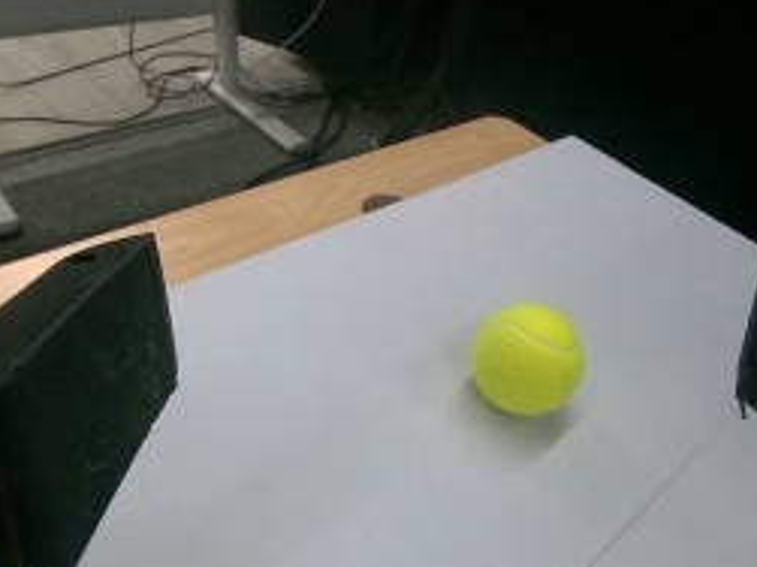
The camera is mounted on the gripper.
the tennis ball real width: 6.3 cm
